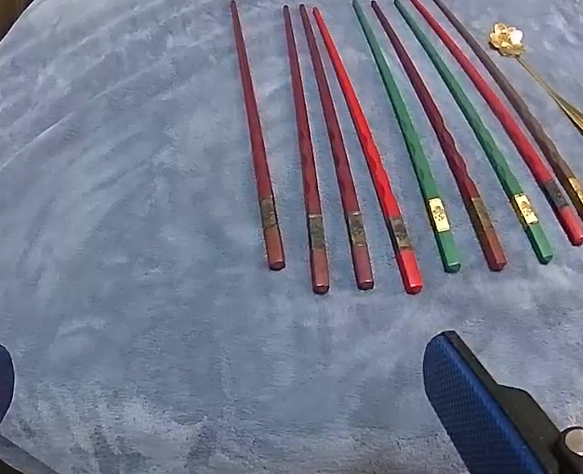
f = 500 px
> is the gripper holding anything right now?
no, it doesn't look like it's holding anything.
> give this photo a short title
colorful chopsticks on blue fabric
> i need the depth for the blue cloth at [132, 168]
27.4 centimetres
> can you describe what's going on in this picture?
a bunch of chopsticks in dark red, bright red, green and brown are laid out side by side on a soft blue cloth, with metallic-looking bands near their thick ends. a thin gold utensil with a flower-shaped end is partly visible at the top right. parts of the gripper show at the lower edges.
